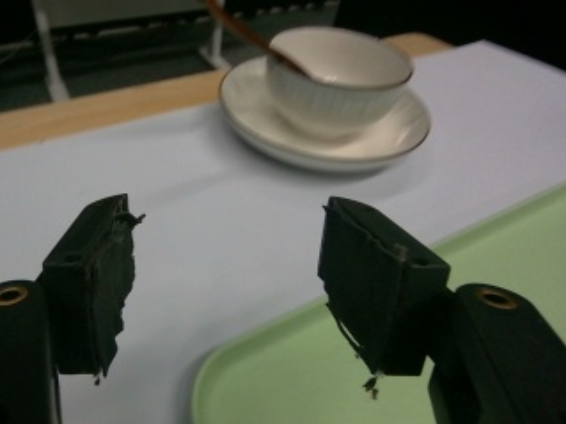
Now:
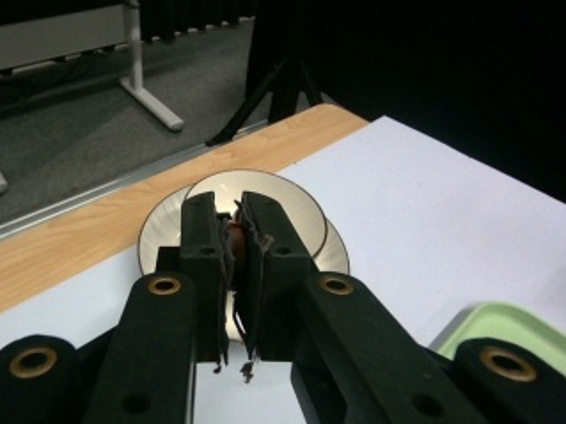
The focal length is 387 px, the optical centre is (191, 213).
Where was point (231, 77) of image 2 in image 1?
hidden
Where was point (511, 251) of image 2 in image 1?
out of view
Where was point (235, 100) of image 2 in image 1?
hidden
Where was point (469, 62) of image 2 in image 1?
out of view
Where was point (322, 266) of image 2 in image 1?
[399, 127]
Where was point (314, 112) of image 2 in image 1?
[401, 40]
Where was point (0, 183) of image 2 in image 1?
hidden
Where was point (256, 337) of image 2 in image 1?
on the gripper
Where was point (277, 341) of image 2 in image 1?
on the gripper
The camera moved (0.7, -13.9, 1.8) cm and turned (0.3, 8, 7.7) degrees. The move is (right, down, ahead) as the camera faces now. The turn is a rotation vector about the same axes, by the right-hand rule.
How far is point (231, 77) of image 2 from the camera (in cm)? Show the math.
In image 1: hidden, so can't triangulate
Estimated depth: about 200.8 cm
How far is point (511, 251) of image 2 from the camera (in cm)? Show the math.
In image 1: out of view, so can't triangulate
Estimated depth: about 38.7 cm
